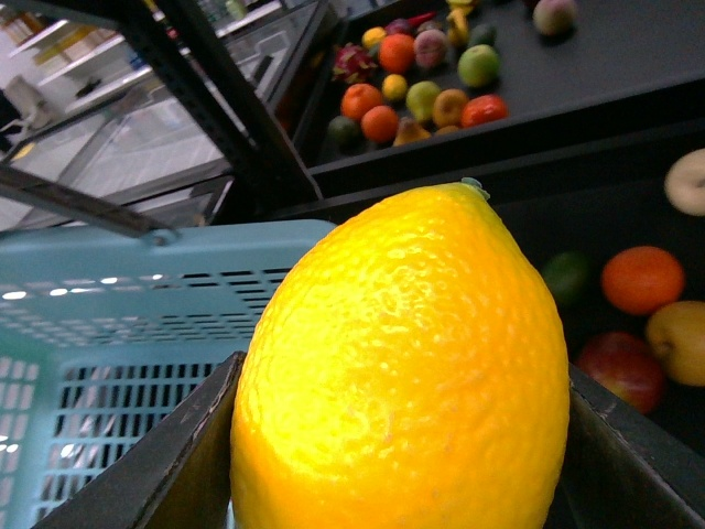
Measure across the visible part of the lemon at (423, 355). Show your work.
Real size ≈ 5.8 cm
Opposite edges: (247, 355), (566, 355)
Apparent size = 566 − 247 = 319 px
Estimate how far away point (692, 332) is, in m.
0.41
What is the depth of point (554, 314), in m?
0.08
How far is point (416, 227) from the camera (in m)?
0.07
